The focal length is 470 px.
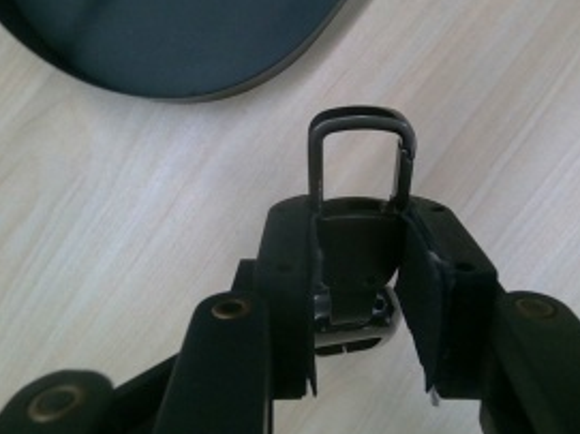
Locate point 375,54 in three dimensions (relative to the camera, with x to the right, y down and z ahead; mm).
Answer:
(37, -70, 197)

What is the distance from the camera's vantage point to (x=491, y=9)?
0.636ft

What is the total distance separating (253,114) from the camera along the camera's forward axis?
20.1 centimetres

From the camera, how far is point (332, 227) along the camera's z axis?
99mm

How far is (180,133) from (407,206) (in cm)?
12.8

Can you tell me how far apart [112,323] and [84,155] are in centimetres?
7.7

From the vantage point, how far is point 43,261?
8.35 inches

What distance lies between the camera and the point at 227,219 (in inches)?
8.24

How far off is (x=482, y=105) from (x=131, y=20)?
155 mm

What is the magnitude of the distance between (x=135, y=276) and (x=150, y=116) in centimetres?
7.2

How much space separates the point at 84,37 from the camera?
0.642 feet

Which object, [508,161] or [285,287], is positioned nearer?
[285,287]

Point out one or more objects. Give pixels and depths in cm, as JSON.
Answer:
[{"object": "tray", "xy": [170, 13], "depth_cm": 19.5}]

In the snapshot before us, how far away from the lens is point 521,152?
20.4 cm

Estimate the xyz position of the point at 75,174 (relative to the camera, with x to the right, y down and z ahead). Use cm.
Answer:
(-9.2, -1.9, 20.5)

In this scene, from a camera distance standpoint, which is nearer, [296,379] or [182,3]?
[296,379]

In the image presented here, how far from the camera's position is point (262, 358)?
0.204 feet
